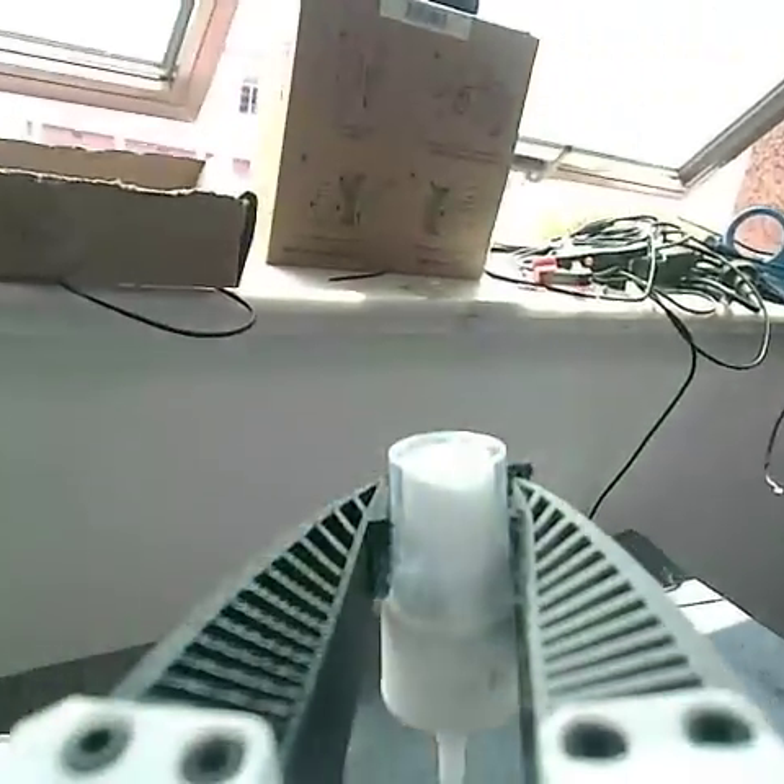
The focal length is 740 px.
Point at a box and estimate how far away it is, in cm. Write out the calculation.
Pixel: (392, 98)
Endpoints: (262, 126), (513, 144)
Span in pixels = sqrt((513 - 262)^2 + (144 - 126)^2) = 252 px
Physical span ≈ 17.2 cm
Distance = focal length * physical span / span in pixels = 740 * 17.2 / 252 = 50.5 cm
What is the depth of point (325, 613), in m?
0.102
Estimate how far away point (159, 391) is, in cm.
44.9
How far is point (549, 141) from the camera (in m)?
0.919
